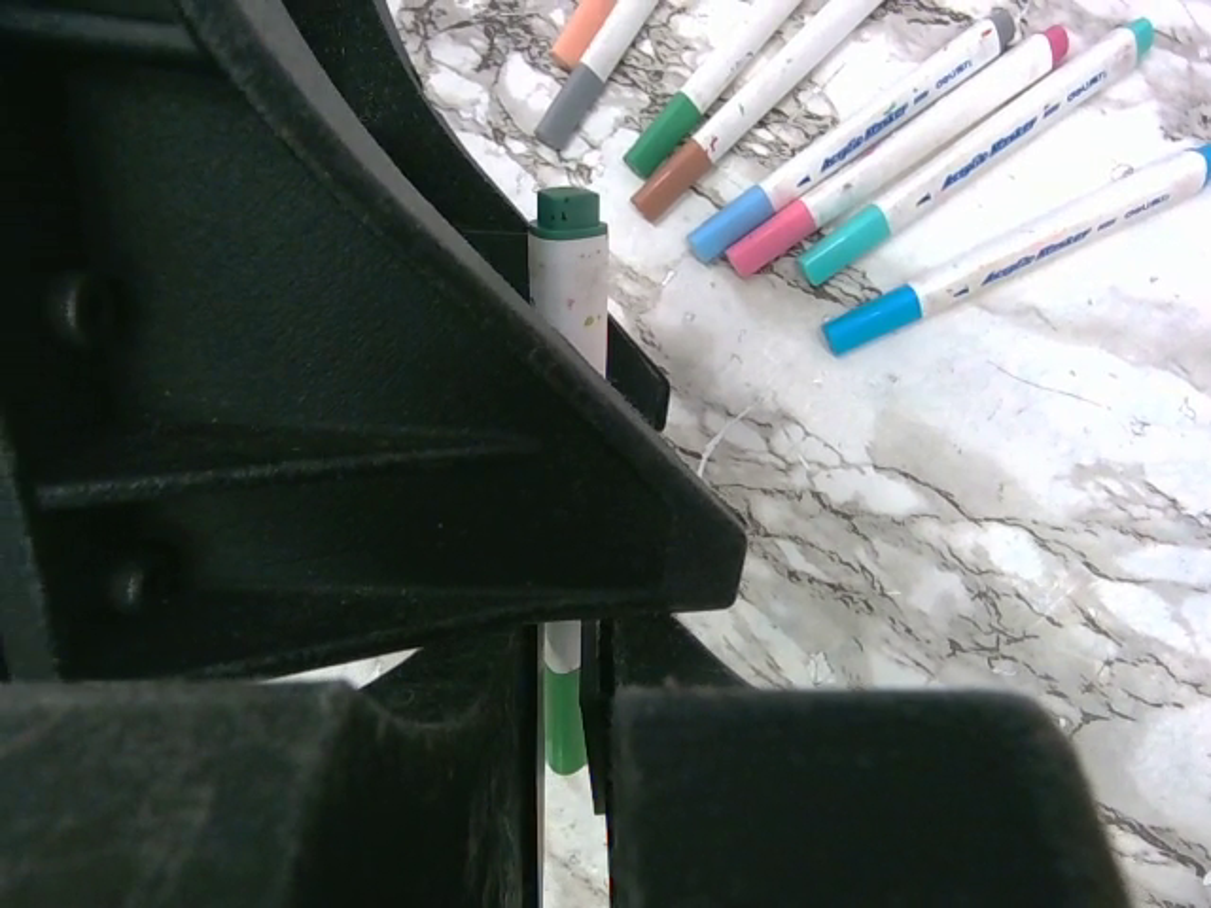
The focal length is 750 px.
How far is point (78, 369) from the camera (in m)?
0.071
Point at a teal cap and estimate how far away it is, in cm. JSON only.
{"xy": [867, 227], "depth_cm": 24.4}
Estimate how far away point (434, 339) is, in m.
0.081
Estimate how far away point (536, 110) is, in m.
0.295
